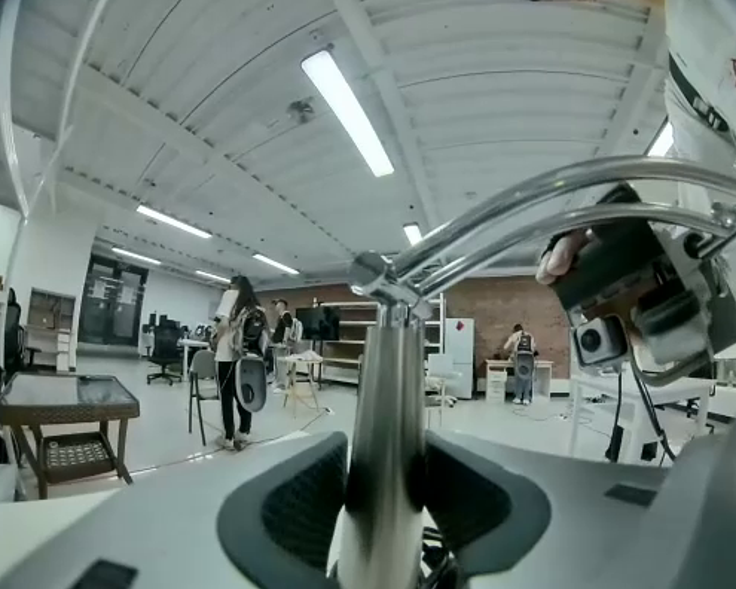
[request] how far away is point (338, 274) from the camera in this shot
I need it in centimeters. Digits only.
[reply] 501.3
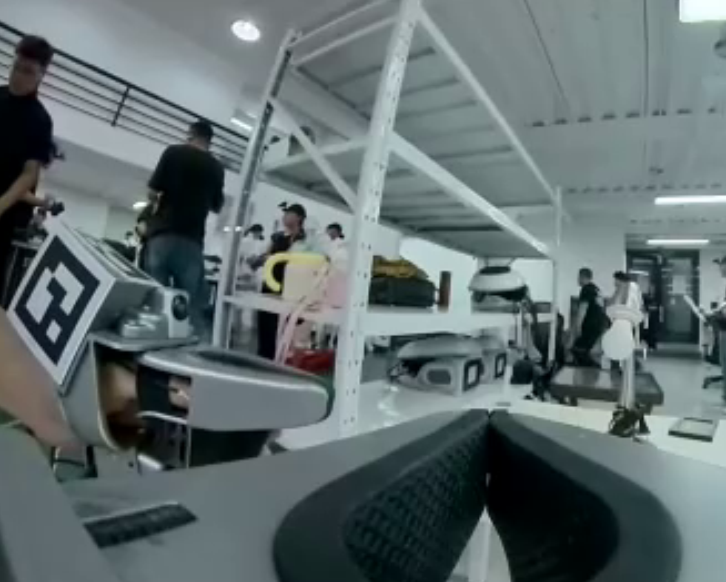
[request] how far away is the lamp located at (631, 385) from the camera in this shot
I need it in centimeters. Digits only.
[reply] 50.5
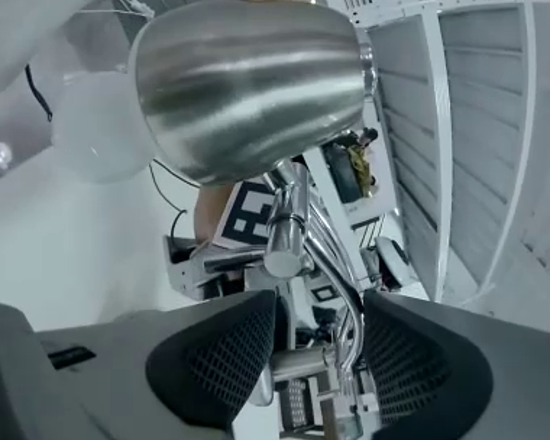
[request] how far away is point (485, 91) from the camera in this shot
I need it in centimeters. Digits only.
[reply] 57.4
